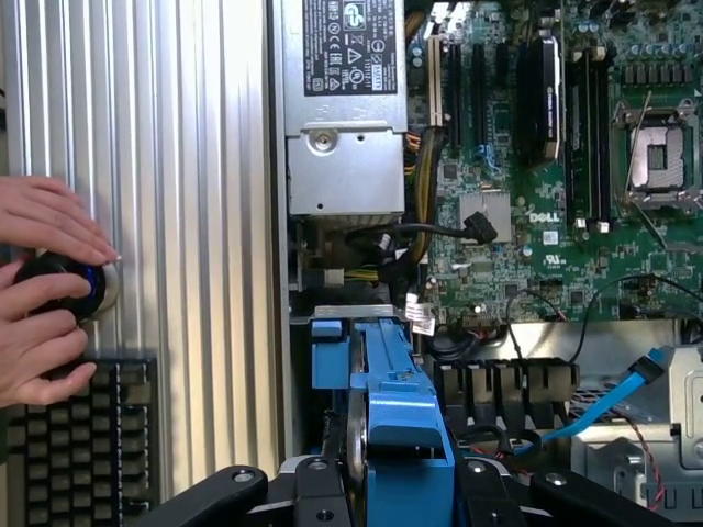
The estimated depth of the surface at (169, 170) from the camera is 40 centimeters.
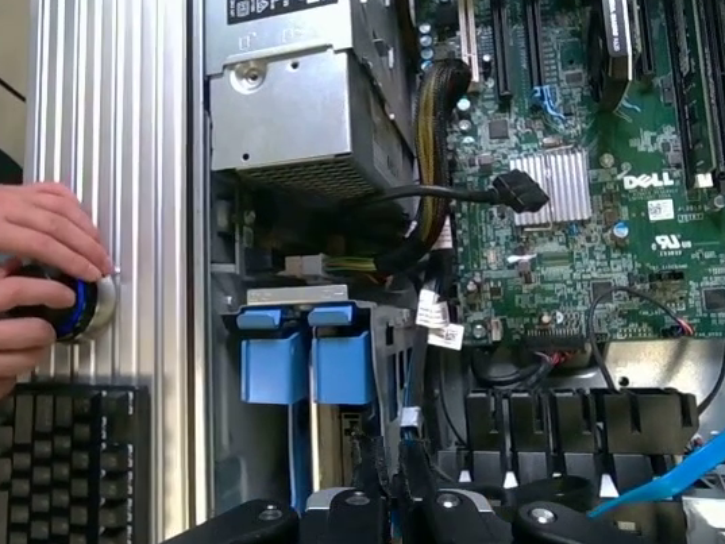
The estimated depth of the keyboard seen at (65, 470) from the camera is 38 centimeters.
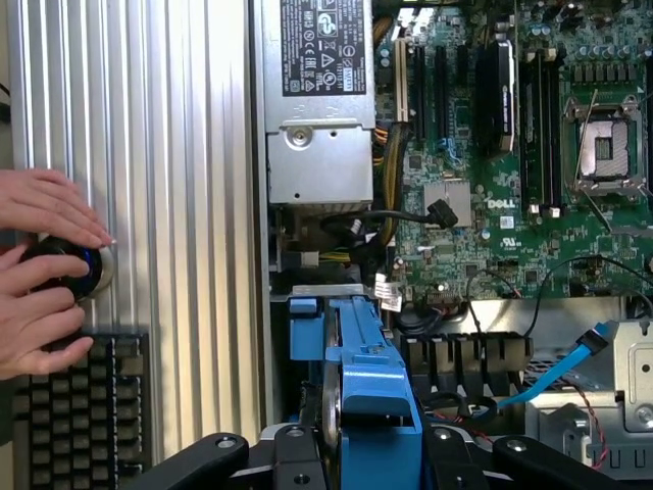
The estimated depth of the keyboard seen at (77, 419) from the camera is 38 centimeters.
